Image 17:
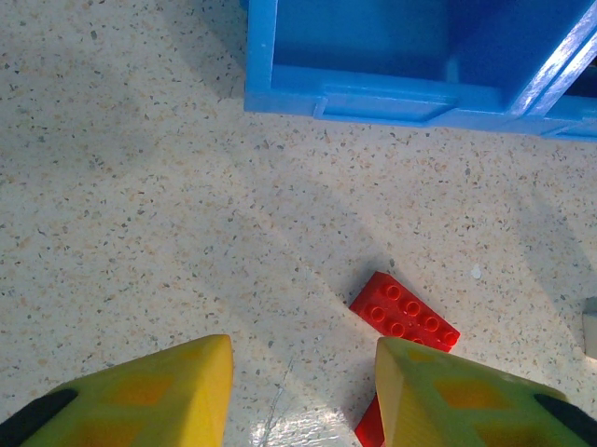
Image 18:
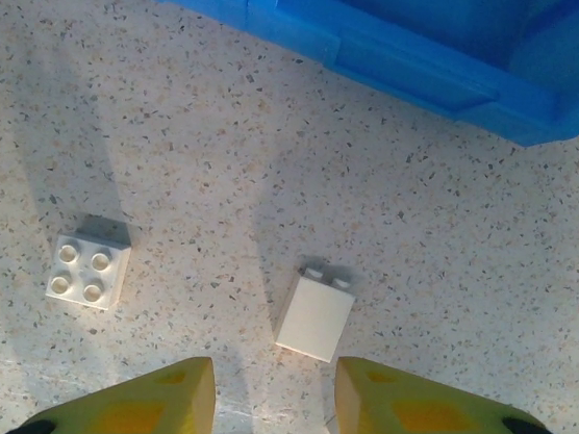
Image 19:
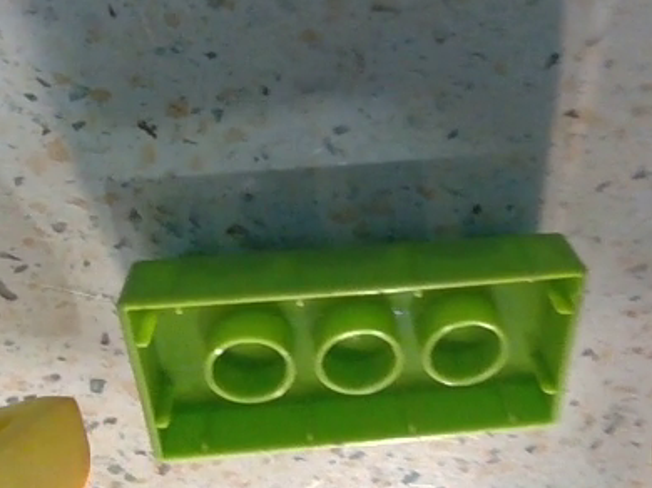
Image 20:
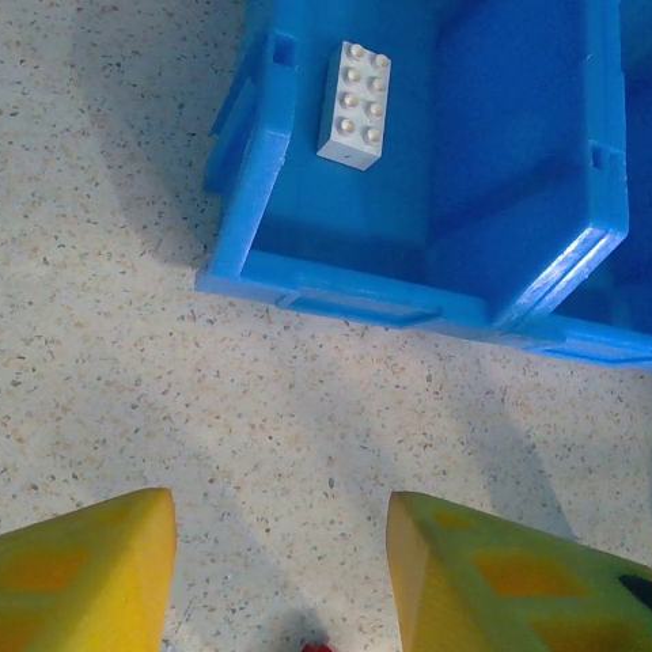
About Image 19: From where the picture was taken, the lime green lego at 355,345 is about 10 cm away.
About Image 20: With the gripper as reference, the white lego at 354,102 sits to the right.
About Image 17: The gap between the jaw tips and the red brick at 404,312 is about 14 cm.
